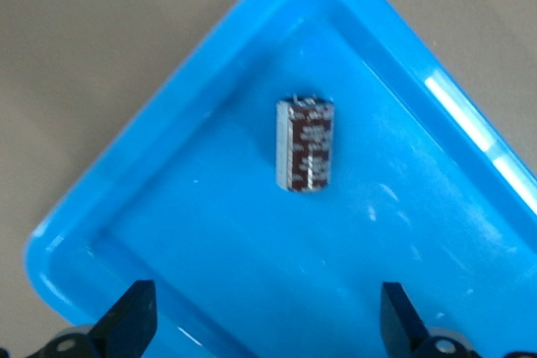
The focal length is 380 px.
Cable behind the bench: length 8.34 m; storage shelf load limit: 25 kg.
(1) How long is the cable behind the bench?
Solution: The cable behind the bench is 8.34 m long.
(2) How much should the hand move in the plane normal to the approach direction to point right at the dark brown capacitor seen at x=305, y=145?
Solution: 0.7 inches to the right, then 2.6 inches up
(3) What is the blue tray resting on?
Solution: The blue tray is on a plain brownish-grey surface.
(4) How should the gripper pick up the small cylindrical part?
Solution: Close the jaws gently on its sides so that it isn't crushed or dented.
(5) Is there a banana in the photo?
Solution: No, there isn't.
